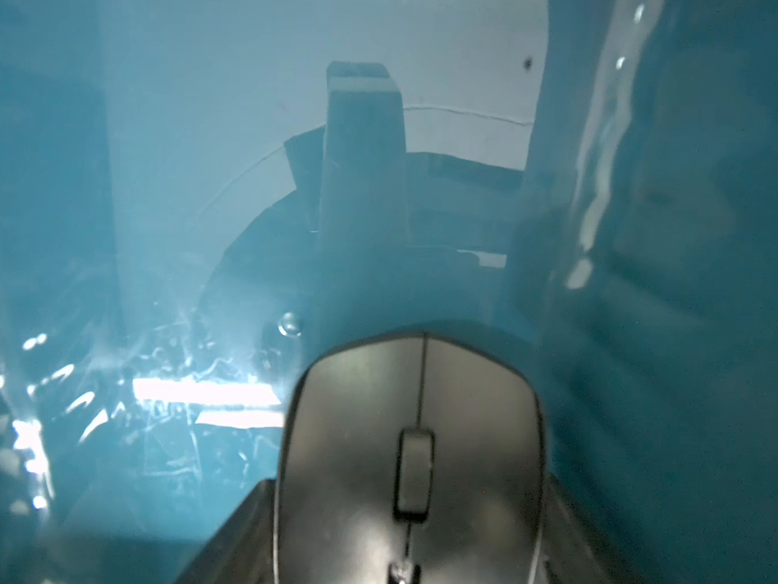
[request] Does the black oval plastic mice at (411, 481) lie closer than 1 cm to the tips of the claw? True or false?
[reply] false
